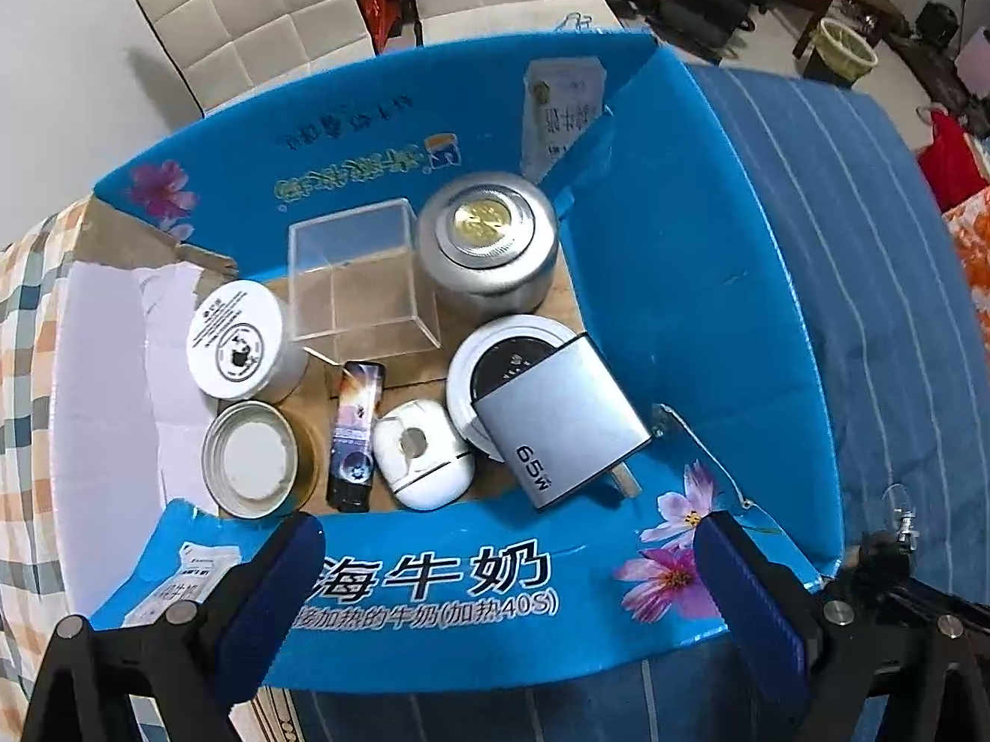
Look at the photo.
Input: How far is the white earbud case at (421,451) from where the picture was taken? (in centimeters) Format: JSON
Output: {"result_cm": 22.3}
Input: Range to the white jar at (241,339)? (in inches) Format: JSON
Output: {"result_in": 8.6}
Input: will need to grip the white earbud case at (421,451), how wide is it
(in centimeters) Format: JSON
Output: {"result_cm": 4.5}
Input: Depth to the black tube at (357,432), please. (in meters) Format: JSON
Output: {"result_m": 0.239}
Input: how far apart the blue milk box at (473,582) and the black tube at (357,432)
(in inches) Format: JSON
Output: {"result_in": 4.3}
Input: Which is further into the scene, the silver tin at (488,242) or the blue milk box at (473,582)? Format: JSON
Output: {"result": "silver tin"}
